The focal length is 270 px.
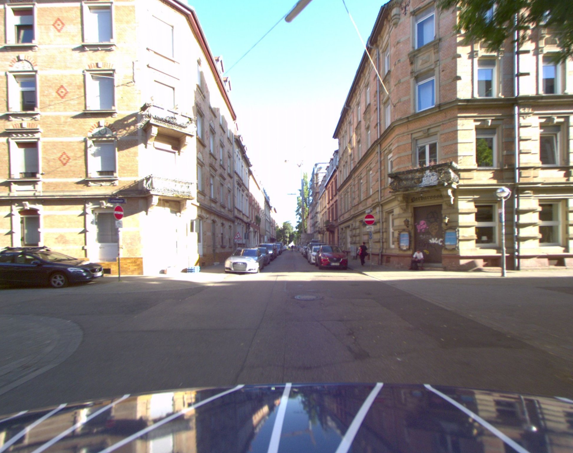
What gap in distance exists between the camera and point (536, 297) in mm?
7085

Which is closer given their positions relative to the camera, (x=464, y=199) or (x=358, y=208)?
(x=464, y=199)

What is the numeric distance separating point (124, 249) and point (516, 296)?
15.7 meters

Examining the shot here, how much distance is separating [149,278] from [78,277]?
3.08m

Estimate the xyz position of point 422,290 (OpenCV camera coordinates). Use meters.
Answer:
(4.36, 2.06, 8.44)

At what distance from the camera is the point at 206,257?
1810 centimetres

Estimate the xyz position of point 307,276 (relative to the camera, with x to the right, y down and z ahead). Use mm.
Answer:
(1027, 2483, 13064)

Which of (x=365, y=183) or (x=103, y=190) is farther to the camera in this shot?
(x=365, y=183)

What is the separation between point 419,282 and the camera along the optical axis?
10052mm

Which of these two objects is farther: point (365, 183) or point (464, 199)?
point (365, 183)

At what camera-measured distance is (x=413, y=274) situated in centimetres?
1235

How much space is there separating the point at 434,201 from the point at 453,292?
7.61 m

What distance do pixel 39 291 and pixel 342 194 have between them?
28.3 metres

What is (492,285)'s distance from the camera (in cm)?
898

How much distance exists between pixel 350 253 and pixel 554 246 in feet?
53.6

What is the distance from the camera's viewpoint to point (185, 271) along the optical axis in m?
14.8

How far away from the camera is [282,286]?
10385 mm

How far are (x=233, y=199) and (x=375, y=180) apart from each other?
46.8 feet

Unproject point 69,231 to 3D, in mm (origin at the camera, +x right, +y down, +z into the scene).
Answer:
(-10830, 284, 13644)

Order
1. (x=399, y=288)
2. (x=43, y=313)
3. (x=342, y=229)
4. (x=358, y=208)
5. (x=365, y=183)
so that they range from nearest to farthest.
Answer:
(x=43, y=313) < (x=399, y=288) < (x=365, y=183) < (x=358, y=208) < (x=342, y=229)

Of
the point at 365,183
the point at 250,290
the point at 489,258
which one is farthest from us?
the point at 365,183

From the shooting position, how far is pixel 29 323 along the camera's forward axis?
5911 mm

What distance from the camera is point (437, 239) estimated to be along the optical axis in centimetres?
1431
